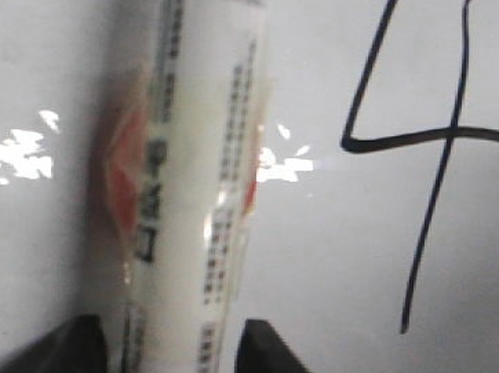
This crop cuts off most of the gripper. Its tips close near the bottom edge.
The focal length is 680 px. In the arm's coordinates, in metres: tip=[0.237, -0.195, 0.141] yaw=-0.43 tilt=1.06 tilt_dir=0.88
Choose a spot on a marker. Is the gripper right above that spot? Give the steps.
Marker: at (208, 86)
Where the gripper would land: (169, 368)
Gap right in the picture: about -0.014 m, after correcting for the viewing angle (in raw pixels, the point is right of the landing spot)
Gap up in the picture: about 0.026 m
Picture right, in the arm's axes = (cos(yaw), sin(yaw)) = (cos(-0.43), sin(-0.43)) = (0.909, -0.417)
Picture up, in the arm's axes = (-sin(yaw), cos(yaw)) = (0.417, 0.909)
Move = gap right * picture right + gap up * picture up = -0.014 * (0.909, -0.417) + 0.026 * (0.417, 0.909) = (-0.002, 0.029) m
New position = tip + move = (0.237, -0.195) + (-0.002, 0.029) = (0.235, -0.166) m
Length of the move = sqrt((-0.002)^2 + 0.029^2) = 0.029 m
Lined up (within 0.02 m)? 0.029 >= 0.02, so no
